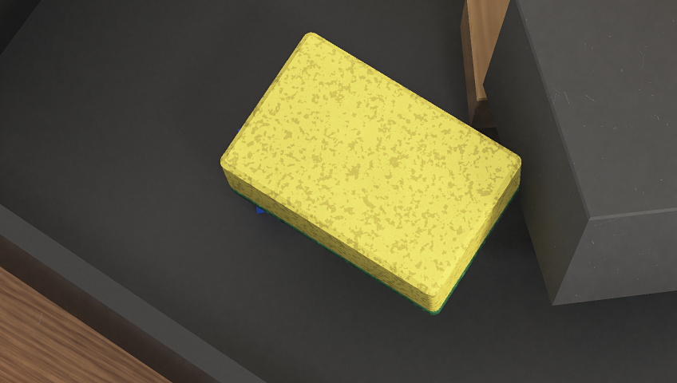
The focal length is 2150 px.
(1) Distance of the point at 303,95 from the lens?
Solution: 77.7 centimeters
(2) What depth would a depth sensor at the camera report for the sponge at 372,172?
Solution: 76.8 centimeters
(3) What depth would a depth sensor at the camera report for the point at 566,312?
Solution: 86.4 centimeters
